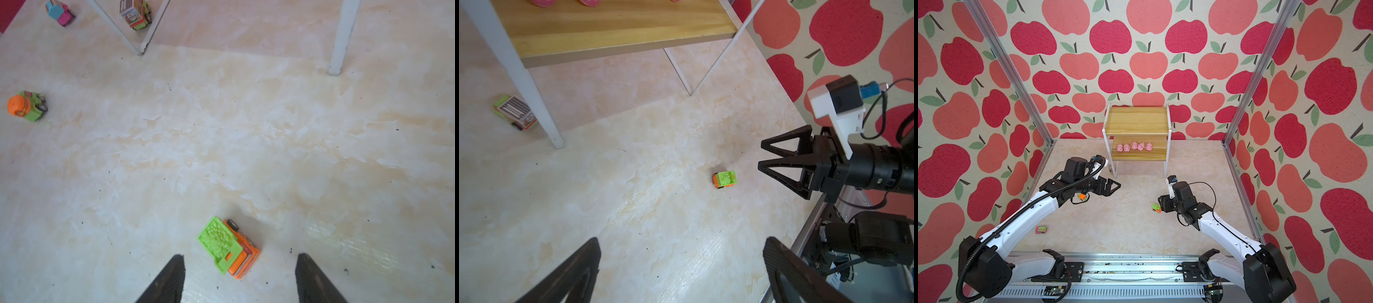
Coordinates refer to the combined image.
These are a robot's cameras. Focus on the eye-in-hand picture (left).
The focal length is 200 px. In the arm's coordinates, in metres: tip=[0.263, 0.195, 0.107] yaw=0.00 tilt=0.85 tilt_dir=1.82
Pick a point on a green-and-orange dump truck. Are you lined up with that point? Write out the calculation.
Green-and-orange dump truck: pixel (226, 246)
Where the gripper would land, going straight down: (266, 246)
Error right in the image: about -0.029 m
Error up in the image: about 0.002 m
Image right, in the arm's axes = (cos(yaw), sin(yaw)) = (cos(0.00), sin(0.00)) = (1.000, 0.000)
Image up, in the arm's axes = (-sin(yaw), cos(yaw)) = (0.000, 1.000)
Move = error right * image right + error up * image up = -0.029 * (1.000, 0.000) + 0.002 * (0.000, 1.000) = (-0.029, 0.002) m
Goal = tip + move = (0.263, 0.195) + (-0.029, 0.002) = (0.234, 0.197) m
Distance to move = sqrt((-0.029)^2 + 0.002^2) = 0.029 m
Lined up (within 0.02 m)? 0.029 >= 0.02, so no
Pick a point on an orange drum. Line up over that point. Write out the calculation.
Orange drum: pixel (25, 106)
Where the gripper would land, going straight down: (266, 246)
Error right in the image: about -0.357 m
Error up in the image: about 0.183 m
Image right, in the arm's axes = (cos(yaw), sin(yaw)) = (cos(0.00), sin(0.00)) = (1.000, 0.000)
Image up, in the arm's axes = (-sin(yaw), cos(yaw)) = (0.000, 1.000)
Move = error right * image right + error up * image up = -0.357 * (1.000, 0.000) + 0.183 * (0.000, 1.000) = (-0.357, 0.183) m
Goal = tip + move = (0.263, 0.195) + (-0.357, 0.183) = (-0.094, 0.378) m
Distance to move = sqrt((-0.357)^2 + 0.183^2) = 0.401 m
Lined up already (within 0.02 m)? 0.401 >= 0.02, so no
